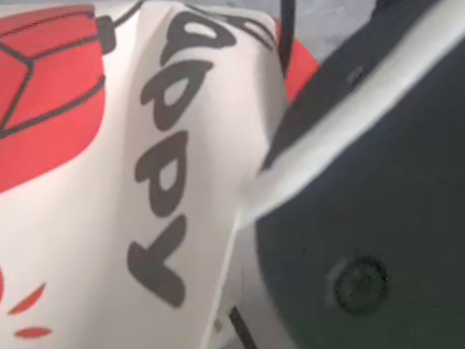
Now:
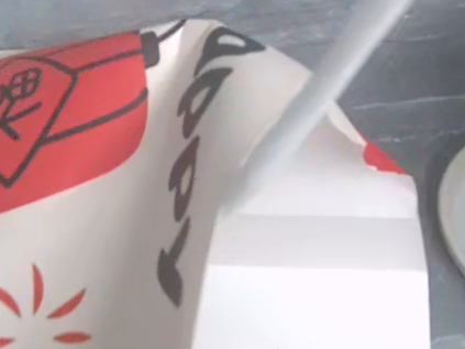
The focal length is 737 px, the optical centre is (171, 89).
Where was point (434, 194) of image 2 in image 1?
hidden
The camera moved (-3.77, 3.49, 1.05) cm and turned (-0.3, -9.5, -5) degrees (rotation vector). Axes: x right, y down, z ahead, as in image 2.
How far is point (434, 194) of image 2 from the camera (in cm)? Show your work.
Same point in image 1: hidden, so can't triangulate
Depth ≈ 29.1 cm
